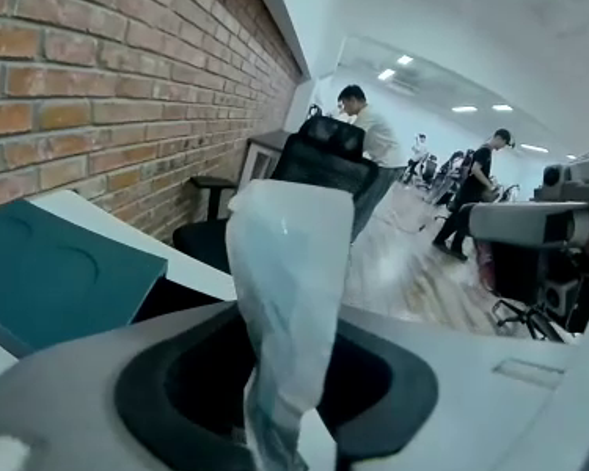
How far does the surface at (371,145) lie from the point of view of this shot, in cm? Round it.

182

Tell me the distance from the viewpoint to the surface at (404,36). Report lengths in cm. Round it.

190

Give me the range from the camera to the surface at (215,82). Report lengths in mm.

732

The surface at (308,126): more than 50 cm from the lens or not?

yes

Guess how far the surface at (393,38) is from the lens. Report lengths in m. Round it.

1.93

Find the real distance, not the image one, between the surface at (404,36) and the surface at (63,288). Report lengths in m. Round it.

3.11

